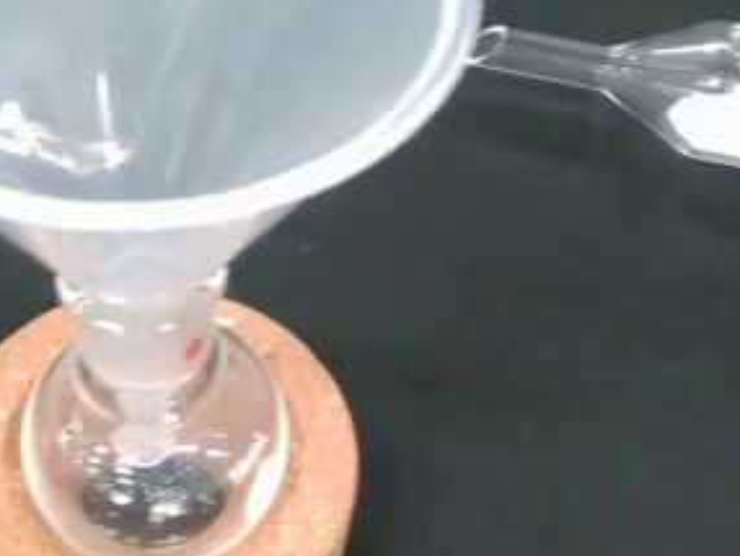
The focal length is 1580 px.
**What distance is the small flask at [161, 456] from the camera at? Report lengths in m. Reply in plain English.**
Around 0.292 metres.

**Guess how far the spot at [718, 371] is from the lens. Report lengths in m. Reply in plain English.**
Estimated at 0.367 metres.

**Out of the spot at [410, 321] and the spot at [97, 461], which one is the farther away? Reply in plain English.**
The more distant is the spot at [410, 321].

